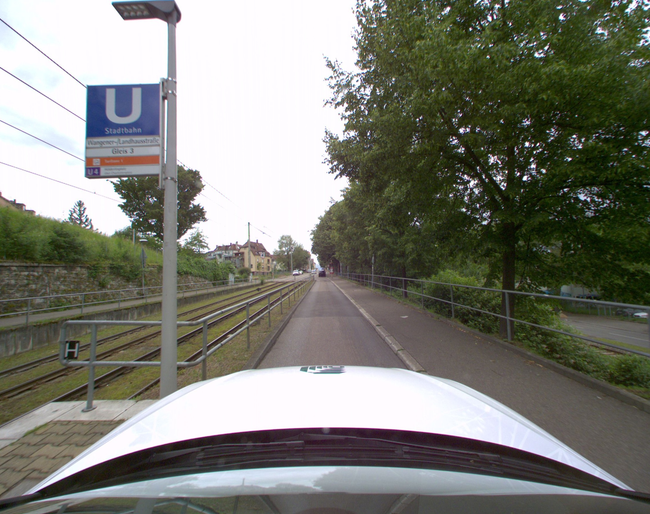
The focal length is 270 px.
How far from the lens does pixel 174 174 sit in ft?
8.40

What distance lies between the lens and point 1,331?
7.92 m

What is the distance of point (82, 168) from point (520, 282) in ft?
29.1

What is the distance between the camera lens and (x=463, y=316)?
13669 mm

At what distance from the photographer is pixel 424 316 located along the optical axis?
754cm

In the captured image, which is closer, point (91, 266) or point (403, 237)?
point (403, 237)

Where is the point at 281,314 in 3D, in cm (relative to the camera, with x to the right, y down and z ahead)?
(-143, 186, 876)

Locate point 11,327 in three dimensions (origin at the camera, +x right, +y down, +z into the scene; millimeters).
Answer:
(-10025, 2239, 8381)

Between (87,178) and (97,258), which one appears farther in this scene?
(97,258)

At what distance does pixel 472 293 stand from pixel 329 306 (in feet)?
29.3

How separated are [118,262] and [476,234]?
1961 centimetres

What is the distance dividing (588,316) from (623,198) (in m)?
48.9

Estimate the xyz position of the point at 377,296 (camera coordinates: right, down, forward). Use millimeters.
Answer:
(2598, 1955, 13654)

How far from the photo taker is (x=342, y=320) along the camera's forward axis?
8092 millimetres

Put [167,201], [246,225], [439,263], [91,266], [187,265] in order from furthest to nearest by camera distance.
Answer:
[246,225] → [187,265] → [91,266] → [439,263] → [167,201]

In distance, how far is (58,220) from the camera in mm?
16225

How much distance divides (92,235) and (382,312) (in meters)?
20.1

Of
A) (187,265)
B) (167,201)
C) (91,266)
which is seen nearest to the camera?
(167,201)

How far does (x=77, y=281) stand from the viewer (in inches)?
544

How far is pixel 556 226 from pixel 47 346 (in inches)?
588

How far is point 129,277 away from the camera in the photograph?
1734 centimetres

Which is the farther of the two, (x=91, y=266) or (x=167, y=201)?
(x=91, y=266)

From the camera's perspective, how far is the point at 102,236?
19.2 m
